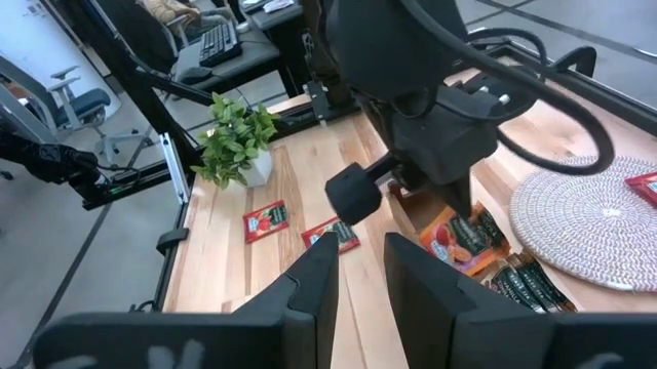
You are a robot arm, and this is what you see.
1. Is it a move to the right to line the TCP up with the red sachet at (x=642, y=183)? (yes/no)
Yes.
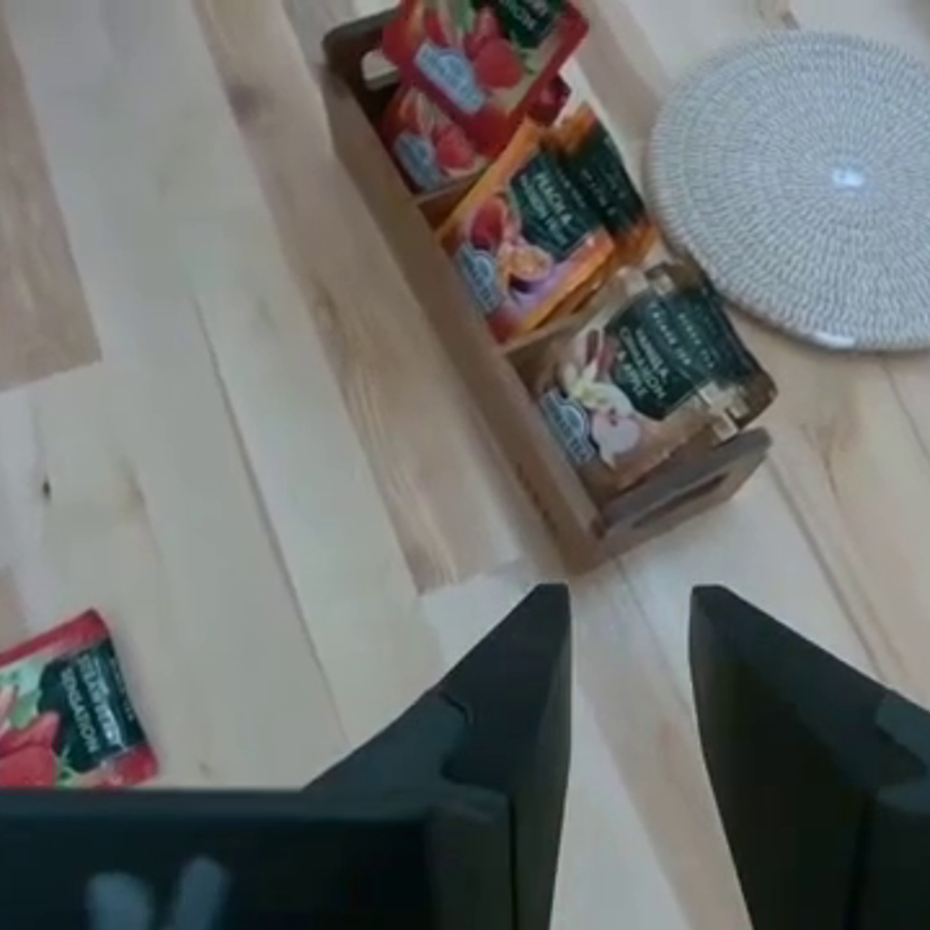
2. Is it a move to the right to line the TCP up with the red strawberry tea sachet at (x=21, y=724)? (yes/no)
No.
